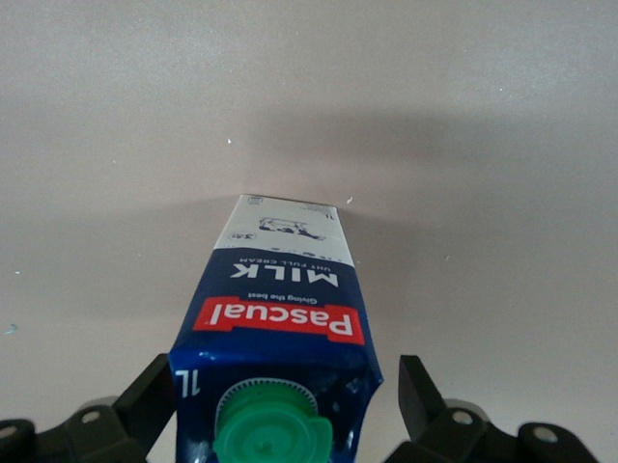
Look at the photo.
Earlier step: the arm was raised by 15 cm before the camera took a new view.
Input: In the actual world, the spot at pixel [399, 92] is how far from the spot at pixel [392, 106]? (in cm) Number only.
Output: 1.1
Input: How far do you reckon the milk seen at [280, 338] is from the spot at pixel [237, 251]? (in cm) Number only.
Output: 7.3
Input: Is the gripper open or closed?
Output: The gripper is open, with its two fingers spread apart.
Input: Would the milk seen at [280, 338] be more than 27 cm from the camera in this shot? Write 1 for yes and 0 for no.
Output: 0
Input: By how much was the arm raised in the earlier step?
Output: The arm was raised by 15 cm.
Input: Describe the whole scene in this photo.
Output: A blue and white Pascual milk carton with a green cap is seen from above against a plain, pale surface. Two black gripper fingers reach in from the bottom corners, on either side of the carton. A few tiny specks are scattered on the surface, and soft shadows fall across it.
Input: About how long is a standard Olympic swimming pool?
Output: An Olympic swimming pool is 50 metres long.
